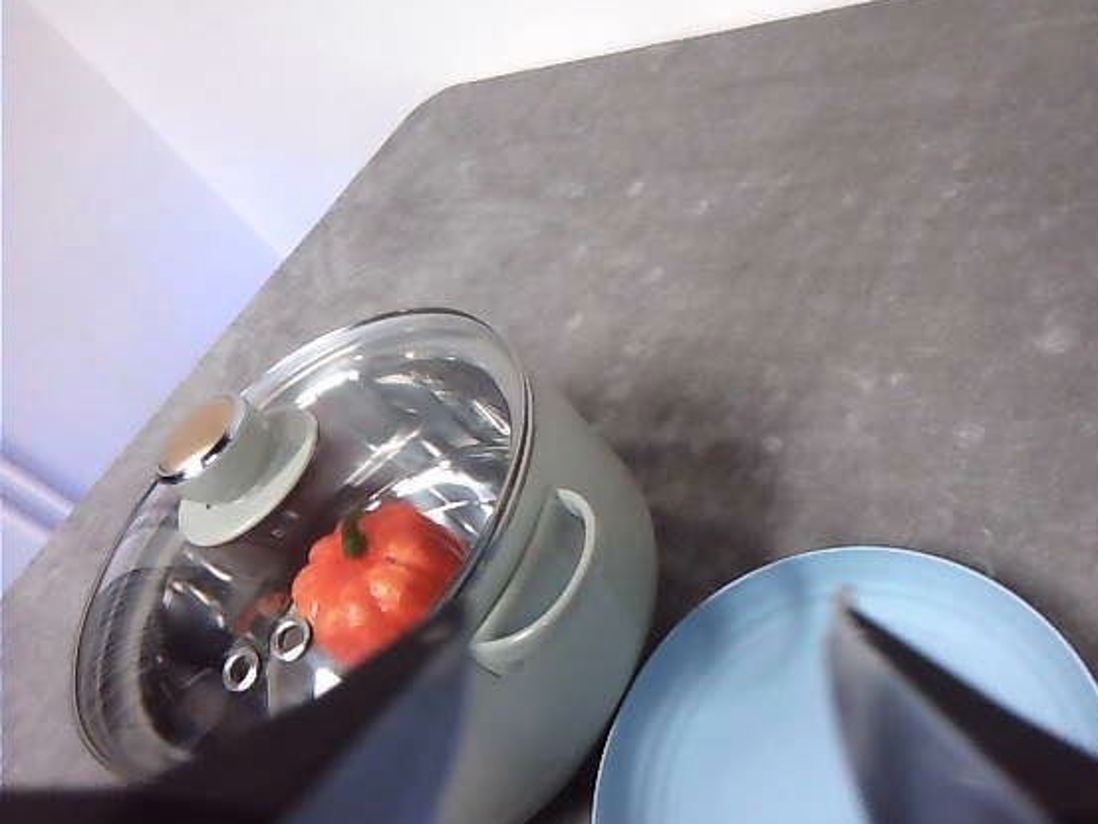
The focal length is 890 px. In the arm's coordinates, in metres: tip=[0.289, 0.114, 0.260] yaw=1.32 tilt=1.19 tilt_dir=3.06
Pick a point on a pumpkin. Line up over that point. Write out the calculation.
Pumpkin: at (376, 576)
Going straight down, the gripper lands: below the image
Offset right in the image: about -0.195 m
Offset up in the image: about 0.168 m
Image right, in the arm's axes = (cos(yaw), sin(yaw)) = (cos(1.32), sin(1.32)) = (0.248, 0.969)
Image up, in the arm's axes = (-sin(yaw), cos(yaw)) = (-0.969, 0.248)
Move = offset right * image right + offset up * image up = -0.195 * (0.248, 0.969) + 0.168 * (-0.969, 0.248) = (-0.211, -0.147) m
Goal = tip + move = (0.289, 0.114) + (-0.211, -0.147) = (0.078, -0.033) m
Length of the move = sqrt((-0.211)^2 + (-0.147)^2) = 0.257 m
Lined up before moving (within 0.02 m)? 0.257 >= 0.02, so no
